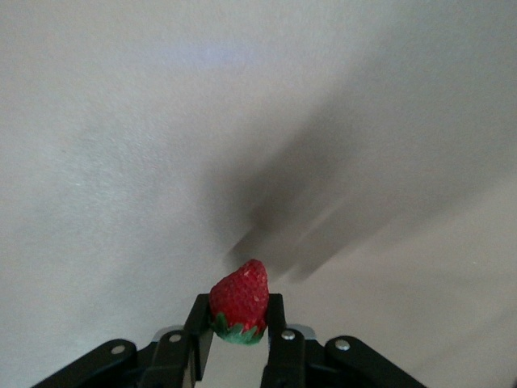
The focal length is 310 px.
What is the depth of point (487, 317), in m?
0.20
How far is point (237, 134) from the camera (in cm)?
14.7
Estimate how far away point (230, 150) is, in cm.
15.1
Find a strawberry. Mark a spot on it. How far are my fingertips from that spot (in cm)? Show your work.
Where the fingertips would meet: at (239, 309), depth ≈ 16.4 cm
Strawberry: at (239, 298), depth ≈ 14.6 cm
Ahead = object depth - fingertip depth = 14.6 - 16.4 = -1.8 cm
Right of the fingertips ≈ 0.1 cm
Down from the fingertips ≈ -1.1 cm
Distance = √(ahead² + right² + down²) = √((-1.8)² + 0.1² + (-1.1)²) = 2.1 cm
